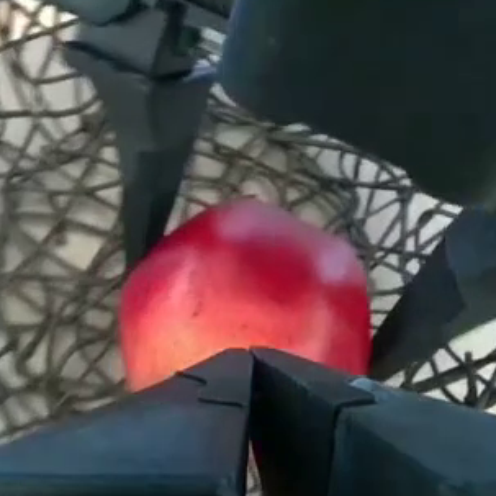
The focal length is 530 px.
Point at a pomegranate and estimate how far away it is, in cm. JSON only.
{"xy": [236, 293], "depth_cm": 15.2}
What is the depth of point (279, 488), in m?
0.082
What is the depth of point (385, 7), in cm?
6.7
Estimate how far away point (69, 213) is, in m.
0.298
